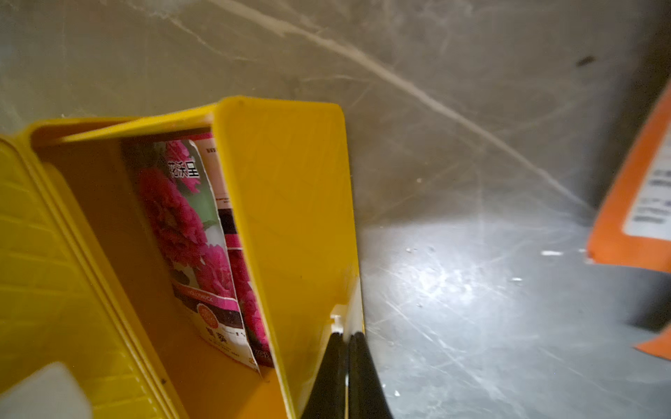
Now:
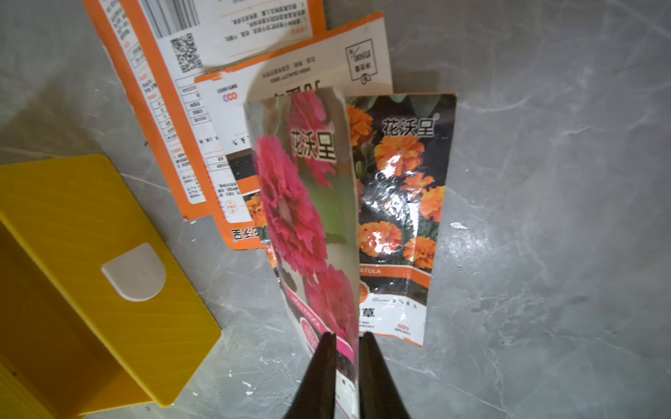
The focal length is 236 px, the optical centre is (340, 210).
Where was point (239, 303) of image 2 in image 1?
[508, 395]
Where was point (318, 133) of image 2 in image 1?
moved
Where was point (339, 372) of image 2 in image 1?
moved
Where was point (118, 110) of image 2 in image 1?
out of view
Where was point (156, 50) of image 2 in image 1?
out of view
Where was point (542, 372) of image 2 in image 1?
out of view
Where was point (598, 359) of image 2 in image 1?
out of view
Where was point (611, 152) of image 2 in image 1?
out of view
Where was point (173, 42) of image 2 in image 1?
out of view
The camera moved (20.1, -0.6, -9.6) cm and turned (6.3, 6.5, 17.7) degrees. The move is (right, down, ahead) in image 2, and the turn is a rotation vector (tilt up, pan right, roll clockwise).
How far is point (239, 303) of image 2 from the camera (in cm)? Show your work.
Match in image 1: (508, 395)
Lens distortion: small, but non-square pixels can throw off triangulation
Depth by eye: about 22.6 cm
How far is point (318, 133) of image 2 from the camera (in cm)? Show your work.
Match in image 1: it moved, so can't triangulate
Depth by eye: about 9.1 cm
